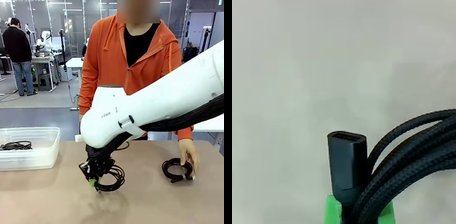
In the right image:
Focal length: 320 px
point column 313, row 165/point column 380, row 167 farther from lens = Point column 313, row 165.
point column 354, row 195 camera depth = 13 cm.
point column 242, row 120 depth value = 23 cm.
